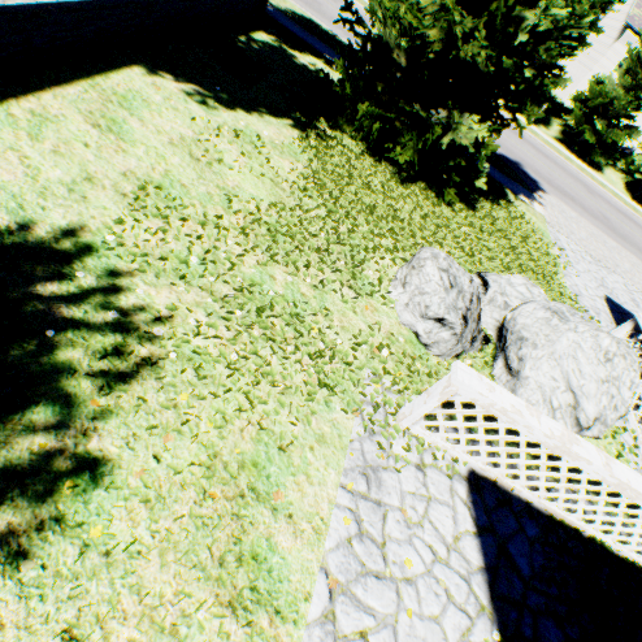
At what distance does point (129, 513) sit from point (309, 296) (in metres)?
3.19

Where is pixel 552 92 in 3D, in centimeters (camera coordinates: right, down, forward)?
(1963, -1935, 3343)

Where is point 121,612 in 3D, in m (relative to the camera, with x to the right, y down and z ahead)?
(-1.28, 1.86, 2.84)

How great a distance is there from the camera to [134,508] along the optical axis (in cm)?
318

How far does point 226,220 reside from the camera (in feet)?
18.4

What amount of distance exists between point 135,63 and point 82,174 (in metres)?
3.32

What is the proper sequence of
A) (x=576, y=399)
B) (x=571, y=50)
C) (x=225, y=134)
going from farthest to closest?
1. (x=571, y=50)
2. (x=225, y=134)
3. (x=576, y=399)

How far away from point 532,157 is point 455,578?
1986 centimetres

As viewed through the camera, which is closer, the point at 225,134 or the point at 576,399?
the point at 576,399

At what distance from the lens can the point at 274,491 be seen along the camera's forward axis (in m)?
3.77

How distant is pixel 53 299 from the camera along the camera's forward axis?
3.82 meters

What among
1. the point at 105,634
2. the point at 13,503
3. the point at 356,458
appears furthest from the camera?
the point at 356,458

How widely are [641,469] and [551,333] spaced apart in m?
3.41

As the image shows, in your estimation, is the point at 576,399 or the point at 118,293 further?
the point at 576,399

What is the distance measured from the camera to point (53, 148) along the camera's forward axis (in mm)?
4865

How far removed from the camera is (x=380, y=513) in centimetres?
414

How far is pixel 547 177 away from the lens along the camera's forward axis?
1781 centimetres

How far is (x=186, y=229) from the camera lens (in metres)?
5.14

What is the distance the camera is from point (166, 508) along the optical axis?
3.30m

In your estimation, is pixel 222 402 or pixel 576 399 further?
pixel 576 399

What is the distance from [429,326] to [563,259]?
829 centimetres

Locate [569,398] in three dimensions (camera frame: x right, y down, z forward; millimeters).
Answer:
(3362, 1027, 5565)

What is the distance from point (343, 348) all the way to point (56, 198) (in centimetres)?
357
